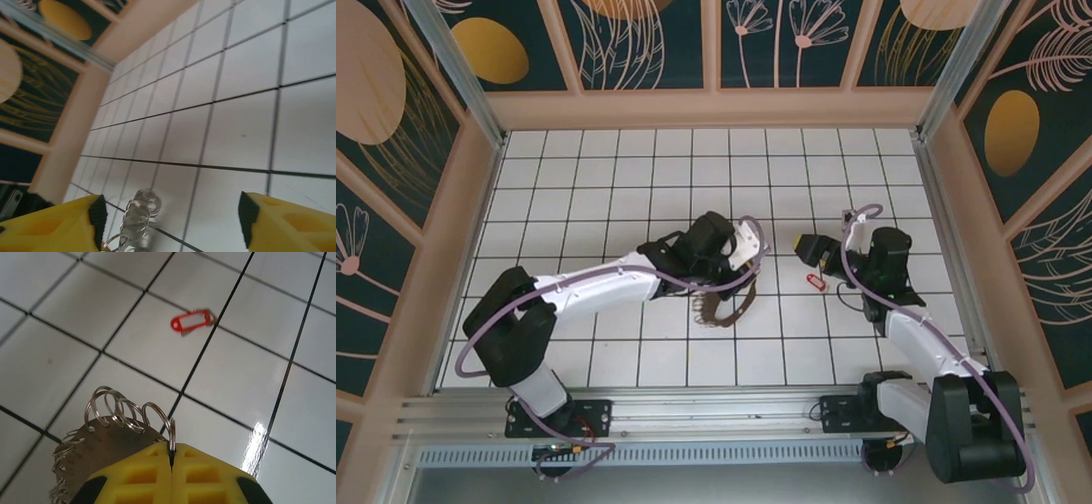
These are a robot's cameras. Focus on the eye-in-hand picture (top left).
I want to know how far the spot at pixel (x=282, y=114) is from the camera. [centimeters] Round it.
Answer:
It's 23 centimeters away.
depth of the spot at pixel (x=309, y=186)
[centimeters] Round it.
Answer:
18 centimeters or so.
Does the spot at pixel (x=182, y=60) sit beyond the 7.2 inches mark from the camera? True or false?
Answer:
True.
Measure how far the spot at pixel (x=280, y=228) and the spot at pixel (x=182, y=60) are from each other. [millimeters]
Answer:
My estimate is 423 millimeters.
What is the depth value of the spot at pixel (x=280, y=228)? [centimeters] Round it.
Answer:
6 centimeters or so.
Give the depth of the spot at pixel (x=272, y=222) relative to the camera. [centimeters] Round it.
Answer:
Estimated at 6 centimeters.
